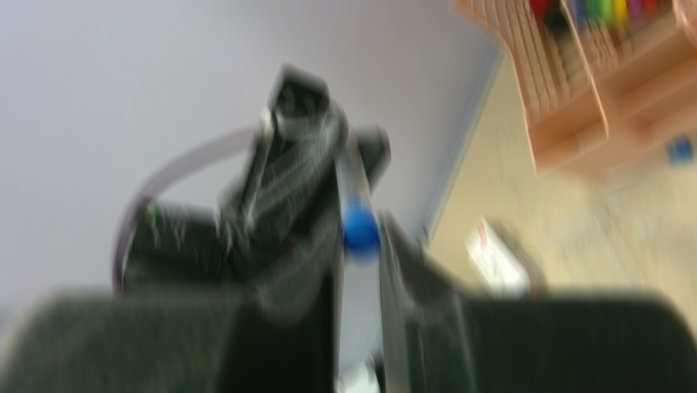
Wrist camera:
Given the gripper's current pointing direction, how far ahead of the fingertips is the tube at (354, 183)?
1.7 cm

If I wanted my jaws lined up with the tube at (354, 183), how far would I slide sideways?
left by 0.3 cm

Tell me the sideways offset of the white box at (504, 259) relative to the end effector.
right by 17.9 cm

